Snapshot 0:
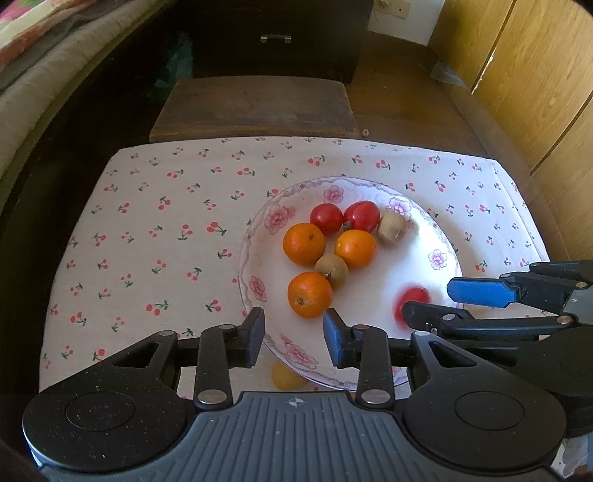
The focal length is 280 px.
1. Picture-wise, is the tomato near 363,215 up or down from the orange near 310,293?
up
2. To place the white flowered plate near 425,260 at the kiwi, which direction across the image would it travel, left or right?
left
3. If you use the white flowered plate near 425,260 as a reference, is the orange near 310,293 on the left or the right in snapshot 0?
left
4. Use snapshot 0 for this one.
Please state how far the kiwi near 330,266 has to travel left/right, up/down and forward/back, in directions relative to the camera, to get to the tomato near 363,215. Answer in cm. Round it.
3 cm to the right, 4 cm up and 3 cm forward
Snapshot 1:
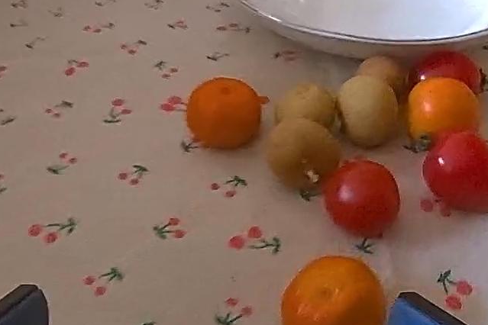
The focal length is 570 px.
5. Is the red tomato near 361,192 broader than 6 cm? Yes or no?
no
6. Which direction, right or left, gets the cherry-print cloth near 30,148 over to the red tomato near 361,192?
right
